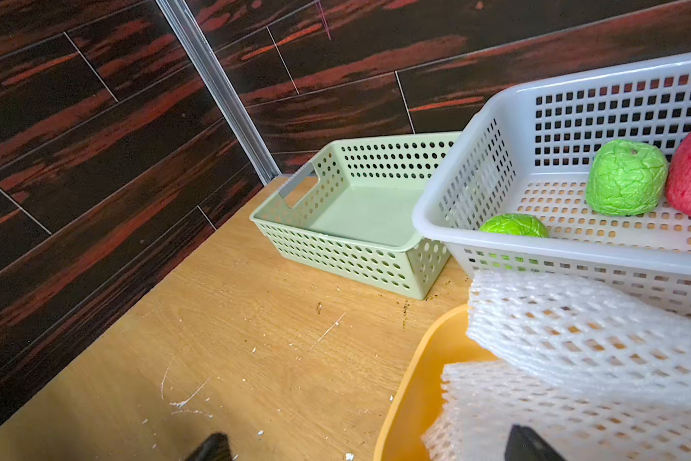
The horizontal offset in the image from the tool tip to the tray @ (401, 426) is 24 millimetres to the right.
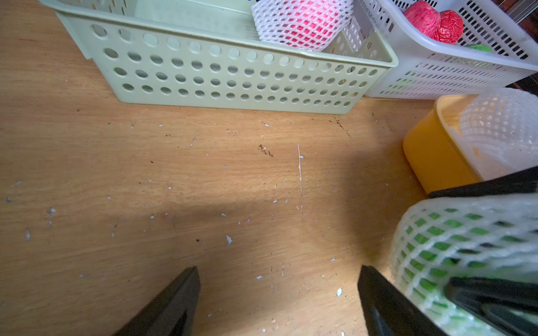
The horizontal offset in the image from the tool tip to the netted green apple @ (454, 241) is 101 millimetres to the right.
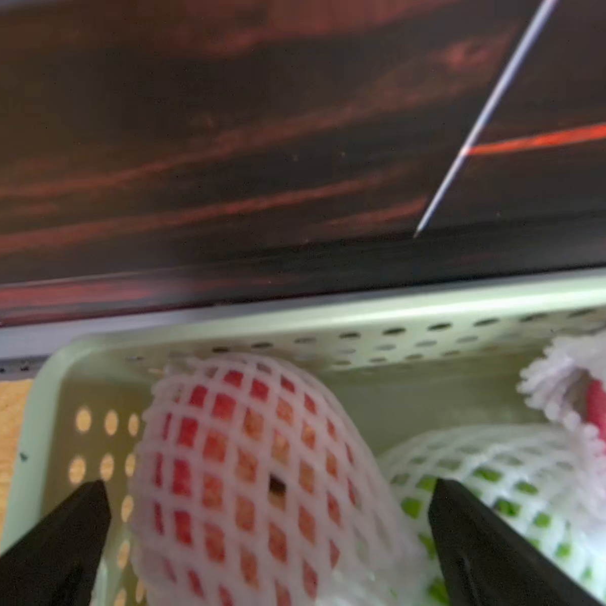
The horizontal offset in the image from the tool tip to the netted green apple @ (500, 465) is 75 millimetres to the right.
